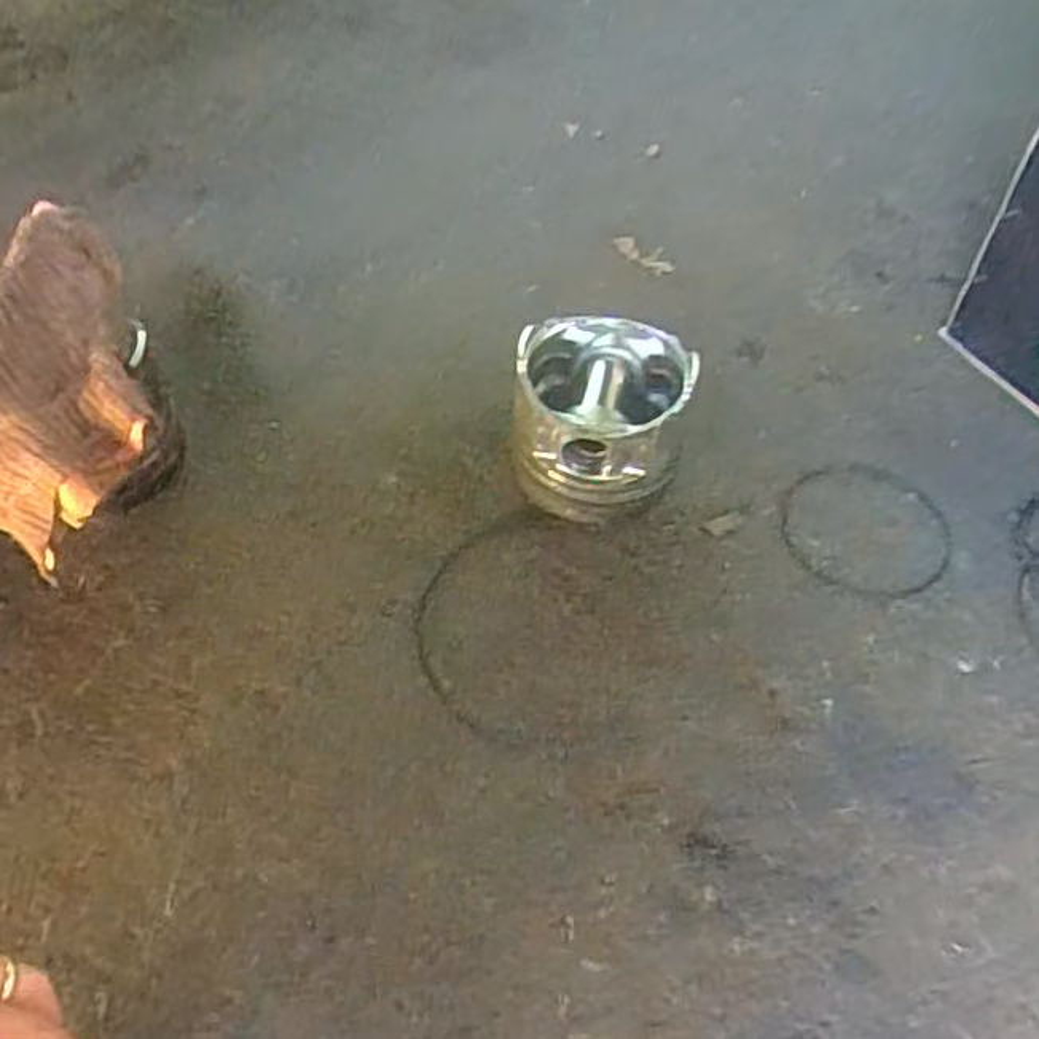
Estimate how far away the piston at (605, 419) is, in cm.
56.0
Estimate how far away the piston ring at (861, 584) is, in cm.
57.1
